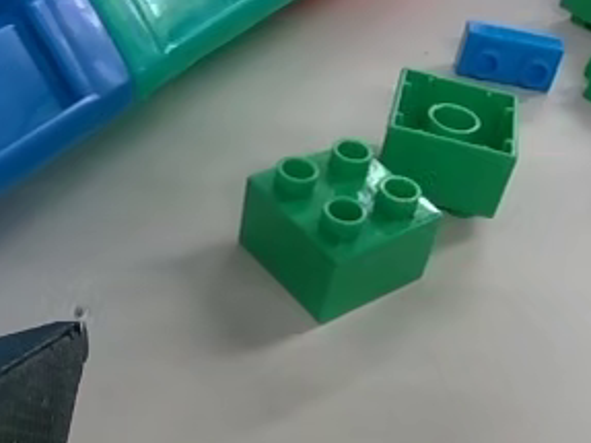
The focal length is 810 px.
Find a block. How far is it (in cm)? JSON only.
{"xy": [342, 229], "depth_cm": 16.9}
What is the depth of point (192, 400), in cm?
15.9
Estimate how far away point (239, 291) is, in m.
0.183
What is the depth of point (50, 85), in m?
0.165
